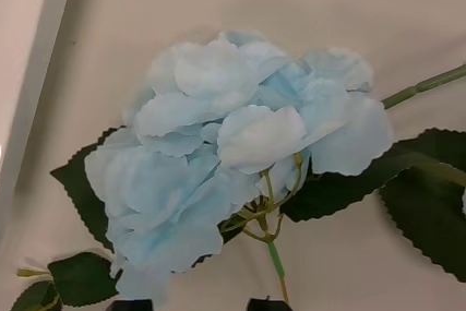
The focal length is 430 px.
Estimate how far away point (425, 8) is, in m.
0.24
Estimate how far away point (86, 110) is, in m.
0.26
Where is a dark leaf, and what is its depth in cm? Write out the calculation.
Location: (83, 277)
Edge pixels: (75, 254), (91, 303)
Apparent size = √((91 − 75)² + (303 − 254)²) = 52 px
Actual size ≈ 3.2 cm
Distance from the camera = focal length × actual size ÷ apparent size = 430 × 3.2 ÷ 52 = 26.5 cm
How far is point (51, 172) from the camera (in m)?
0.25
